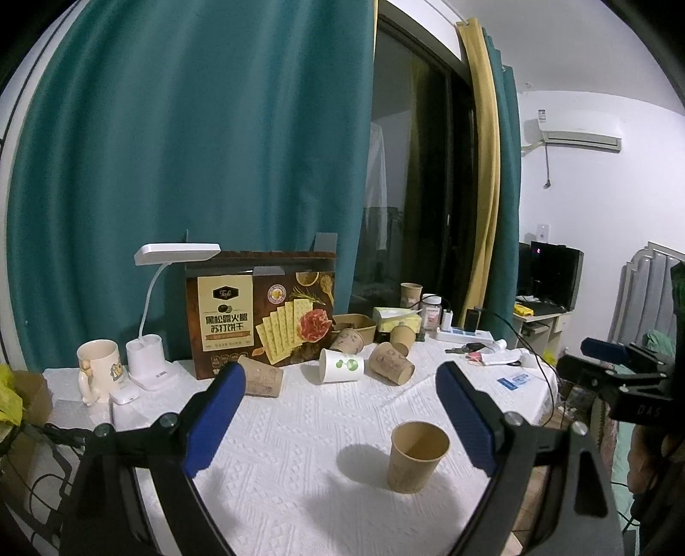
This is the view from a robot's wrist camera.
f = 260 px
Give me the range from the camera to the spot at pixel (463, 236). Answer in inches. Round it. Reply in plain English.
The z-distance from the camera to the spot at pixel (463, 236) is 48 inches.
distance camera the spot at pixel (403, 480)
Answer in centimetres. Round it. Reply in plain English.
In camera coordinates, the spot at pixel (403, 480) has a depth of 25 centimetres.
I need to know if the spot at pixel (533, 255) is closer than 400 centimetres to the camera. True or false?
true
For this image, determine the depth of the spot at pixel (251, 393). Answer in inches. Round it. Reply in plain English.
In camera coordinates, the spot at pixel (251, 393) has a depth of 17 inches.
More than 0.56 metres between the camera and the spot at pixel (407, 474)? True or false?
false
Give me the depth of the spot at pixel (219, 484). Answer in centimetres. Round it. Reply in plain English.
From where the picture was taken, the spot at pixel (219, 484) is about 24 centimetres away.
